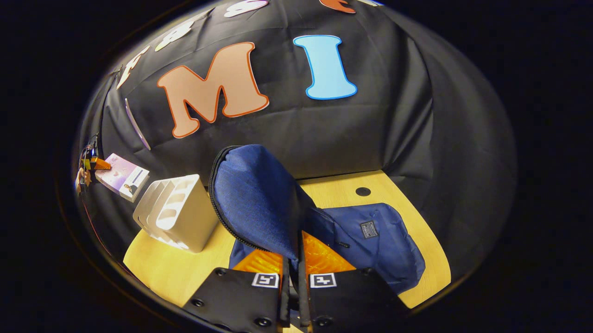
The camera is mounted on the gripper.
(1) What is the depth value of the blue schoolbag @ 370,245?
Solution: around 251 mm
(2) How much more remote from the camera is the spot at 173,166 than the spot at 254,200?
Solution: around 396 mm
(3) In this picture, how far from the camera is the bookshelf @ 178,215?
Solution: around 274 mm
(4) The spot at 243,84 and the spot at 376,169: how much farther off is the second one?
Solution: around 220 mm
(5) Compute the depth of the spot at 237,126 in camera coordinates.
Solution: around 434 mm
(6) How far is the bookshelf @ 178,215 located from the blue schoolbag @ 370,245?
Solution: around 465 mm
(7) I need to know: is the spot at 228,184 nearer the camera than the spot at 188,117 is? (yes/no)
Solution: yes
